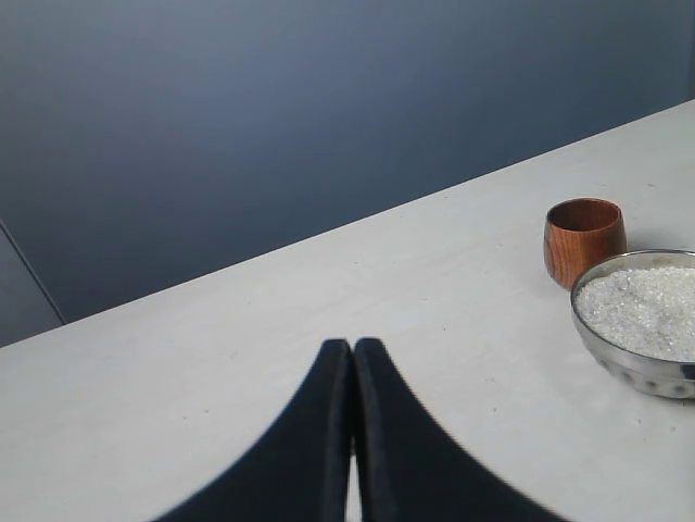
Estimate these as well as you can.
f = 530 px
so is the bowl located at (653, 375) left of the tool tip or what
No.
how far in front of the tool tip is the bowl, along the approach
22.4 cm.
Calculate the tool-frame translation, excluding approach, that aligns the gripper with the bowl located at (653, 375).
21.6 cm to the right, then 15.4 cm down.
